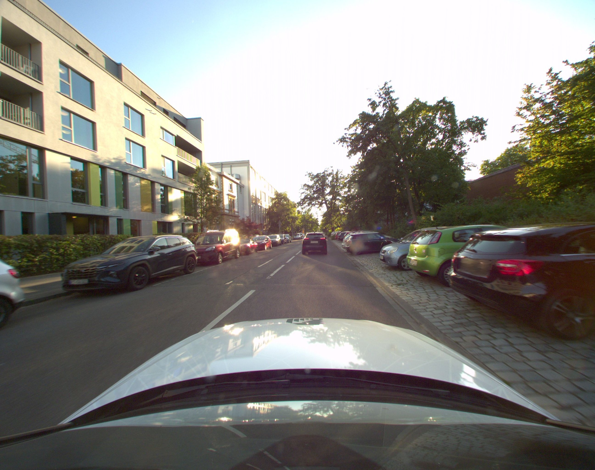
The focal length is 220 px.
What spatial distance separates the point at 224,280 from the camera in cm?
726

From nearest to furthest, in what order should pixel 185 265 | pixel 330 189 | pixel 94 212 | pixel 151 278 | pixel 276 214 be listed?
pixel 151 278, pixel 185 265, pixel 94 212, pixel 276 214, pixel 330 189

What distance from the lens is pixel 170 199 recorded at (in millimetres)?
23612

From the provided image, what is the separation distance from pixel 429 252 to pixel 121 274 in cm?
829

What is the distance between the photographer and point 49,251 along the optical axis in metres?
9.59

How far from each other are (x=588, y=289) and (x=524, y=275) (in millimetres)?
777

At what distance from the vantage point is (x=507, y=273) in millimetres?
3217

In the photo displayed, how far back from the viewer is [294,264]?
34.8ft

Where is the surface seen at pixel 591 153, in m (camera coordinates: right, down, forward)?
(16.68, -4.57, 12.83)

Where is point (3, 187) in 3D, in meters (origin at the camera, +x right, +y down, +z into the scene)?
(-12.22, -1.87, 9.13)

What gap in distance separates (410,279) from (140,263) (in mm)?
8035

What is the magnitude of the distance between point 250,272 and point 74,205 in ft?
47.0

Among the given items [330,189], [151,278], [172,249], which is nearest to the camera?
[151,278]

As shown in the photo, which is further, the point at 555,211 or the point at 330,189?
the point at 330,189

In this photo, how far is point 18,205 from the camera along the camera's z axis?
11741mm

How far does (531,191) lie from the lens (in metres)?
15.0

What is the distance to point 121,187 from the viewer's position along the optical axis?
1788cm

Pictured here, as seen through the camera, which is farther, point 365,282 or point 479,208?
point 479,208

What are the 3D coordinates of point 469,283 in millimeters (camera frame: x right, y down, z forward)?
(2806, 826, 3716)

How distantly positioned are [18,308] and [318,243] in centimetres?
1246

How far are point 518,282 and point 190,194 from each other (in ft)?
87.3

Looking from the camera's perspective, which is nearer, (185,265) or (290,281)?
(290,281)

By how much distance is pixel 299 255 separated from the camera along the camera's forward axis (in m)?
14.3
